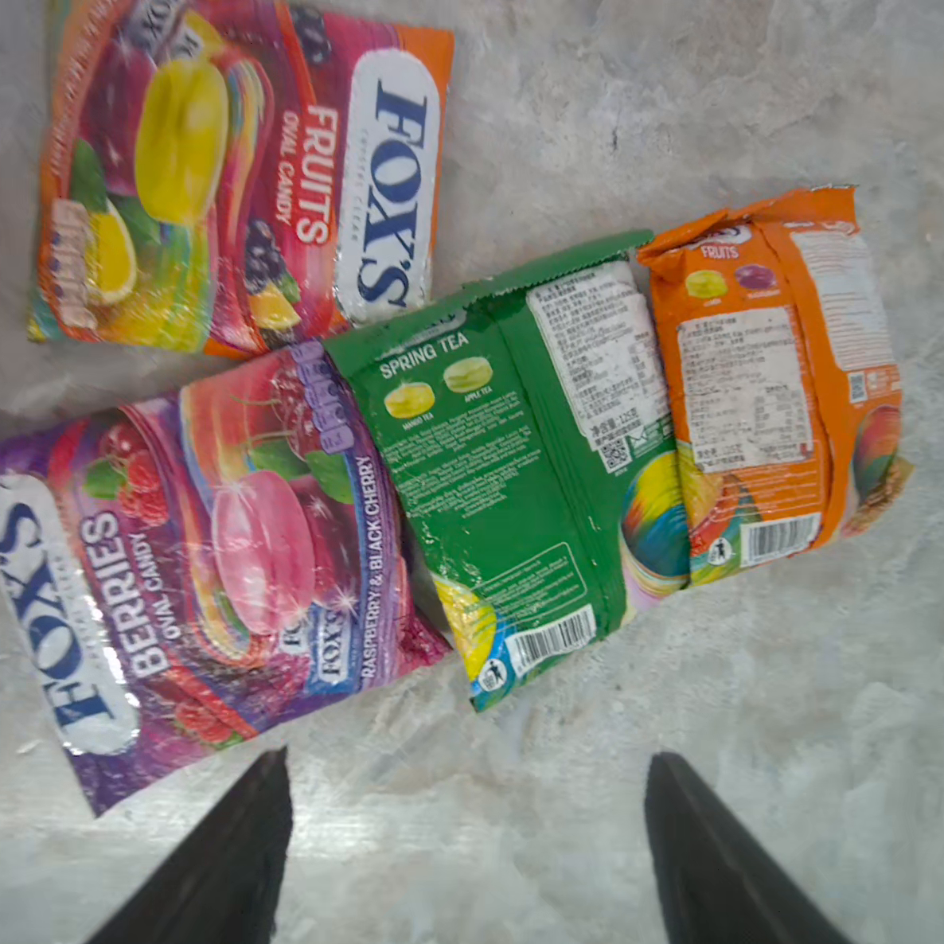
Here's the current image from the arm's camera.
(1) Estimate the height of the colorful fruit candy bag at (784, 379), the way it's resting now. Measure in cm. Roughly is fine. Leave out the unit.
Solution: 4
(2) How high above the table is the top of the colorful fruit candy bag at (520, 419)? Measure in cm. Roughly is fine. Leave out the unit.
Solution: 4
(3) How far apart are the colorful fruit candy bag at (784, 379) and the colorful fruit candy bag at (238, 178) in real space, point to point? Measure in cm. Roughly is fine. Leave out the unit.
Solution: 22
